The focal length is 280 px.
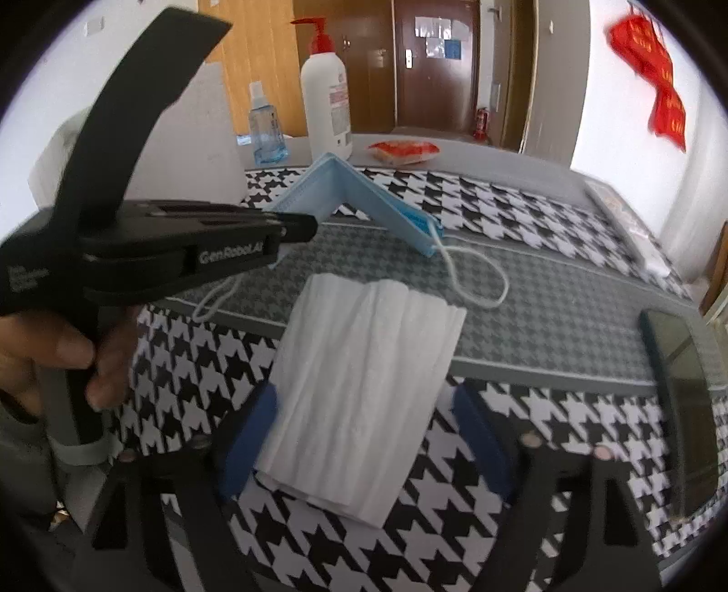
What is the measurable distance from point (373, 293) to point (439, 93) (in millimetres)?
3748

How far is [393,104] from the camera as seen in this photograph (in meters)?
2.818

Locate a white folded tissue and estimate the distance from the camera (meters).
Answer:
(364, 364), 0.125 meters

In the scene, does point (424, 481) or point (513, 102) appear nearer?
point (424, 481)

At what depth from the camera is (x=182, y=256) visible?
0.220 feet

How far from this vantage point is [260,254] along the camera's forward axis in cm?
10.4

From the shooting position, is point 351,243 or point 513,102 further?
point 513,102

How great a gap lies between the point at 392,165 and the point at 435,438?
29.3cm

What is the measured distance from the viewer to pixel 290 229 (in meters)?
0.150

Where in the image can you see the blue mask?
[364,201]

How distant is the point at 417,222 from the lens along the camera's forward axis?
6.92 inches

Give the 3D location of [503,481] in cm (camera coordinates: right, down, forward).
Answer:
(4.0, 4.9, 6.1)

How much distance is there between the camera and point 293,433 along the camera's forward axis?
0.355ft

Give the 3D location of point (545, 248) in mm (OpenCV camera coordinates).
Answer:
(149, -51, 191)

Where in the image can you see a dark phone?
(683, 387)

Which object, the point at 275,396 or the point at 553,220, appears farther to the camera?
the point at 553,220

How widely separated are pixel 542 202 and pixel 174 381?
0.363m

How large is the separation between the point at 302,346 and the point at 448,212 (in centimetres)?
17.0

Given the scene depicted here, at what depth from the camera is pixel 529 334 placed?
14.0 centimetres

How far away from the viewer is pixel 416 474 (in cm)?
10.0
